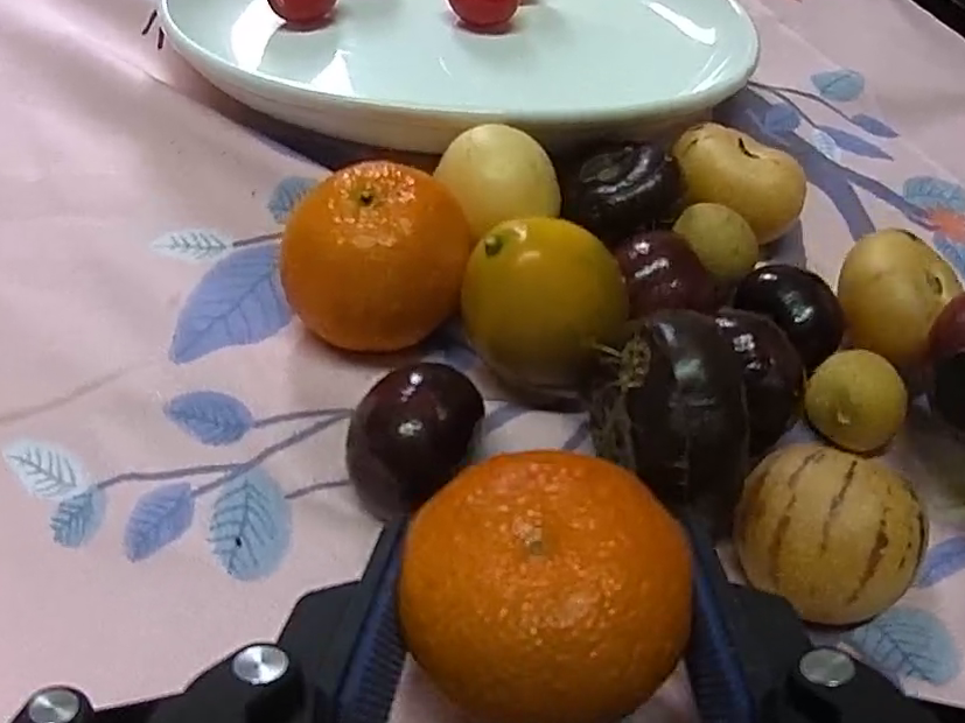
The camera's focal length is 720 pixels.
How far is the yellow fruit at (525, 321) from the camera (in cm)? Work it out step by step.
True size ≈ 3.8 cm
Endpoints: (490, 371), (588, 234)
Size in the image = √((588 - 490)² + (371 - 234)²) = 168 px
Distance from the camera = focal length · true size / size in the image = 720 · 3.8 / 168 = 16.3 cm
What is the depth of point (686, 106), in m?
0.22
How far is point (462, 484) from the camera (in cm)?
10.7
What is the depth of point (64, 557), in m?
0.12
